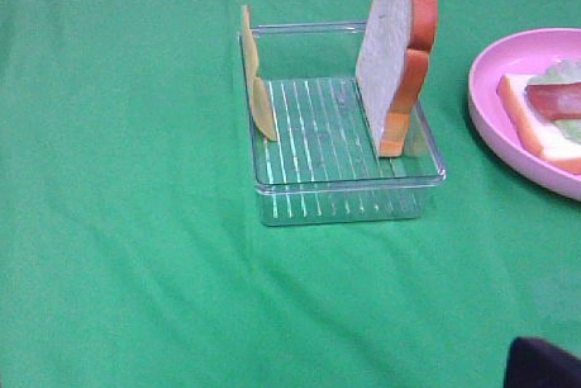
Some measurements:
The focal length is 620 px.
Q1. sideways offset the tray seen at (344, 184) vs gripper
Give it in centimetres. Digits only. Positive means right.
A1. 7.0

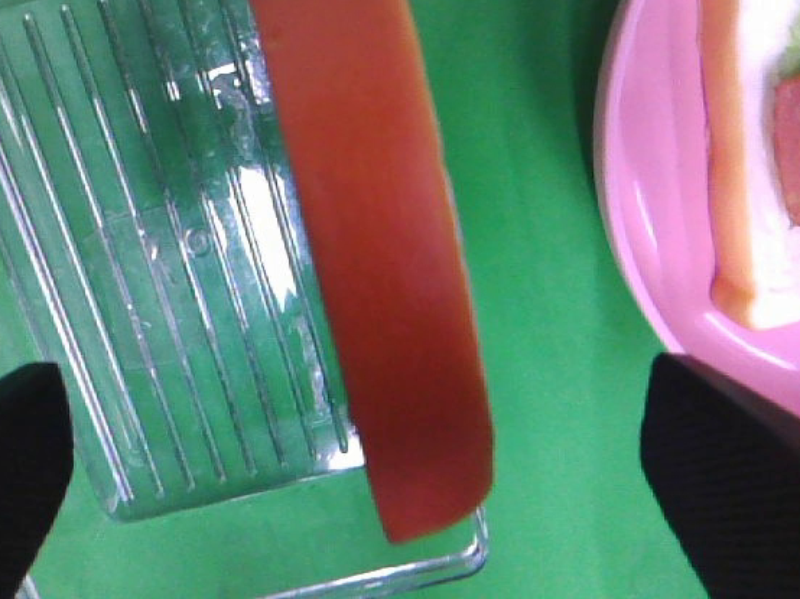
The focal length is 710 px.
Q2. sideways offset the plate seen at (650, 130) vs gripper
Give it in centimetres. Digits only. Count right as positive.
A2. 8.9

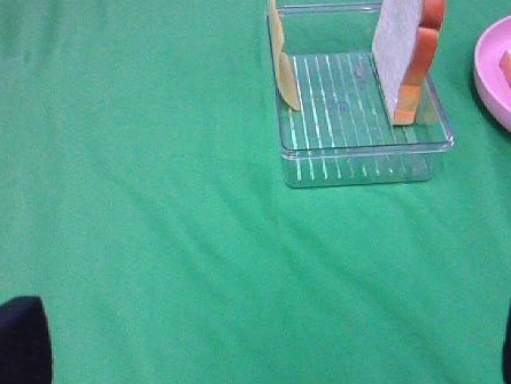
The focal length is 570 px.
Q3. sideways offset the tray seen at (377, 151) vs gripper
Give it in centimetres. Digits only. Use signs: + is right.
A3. 8.2

